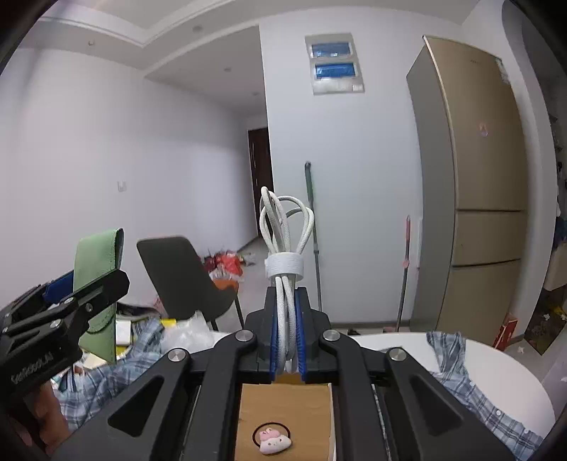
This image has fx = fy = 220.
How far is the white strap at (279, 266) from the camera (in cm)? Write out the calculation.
Real span ≈ 2.1 cm
Opposite edges: (265, 266), (303, 266)
Span in the image = 303 - 265 = 38 px
Depth = focal length · real span / span in the image = 220 · 2.1 / 38 = 12.2 cm
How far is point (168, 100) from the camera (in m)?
1.826
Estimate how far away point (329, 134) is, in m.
1.194
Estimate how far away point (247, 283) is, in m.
2.532
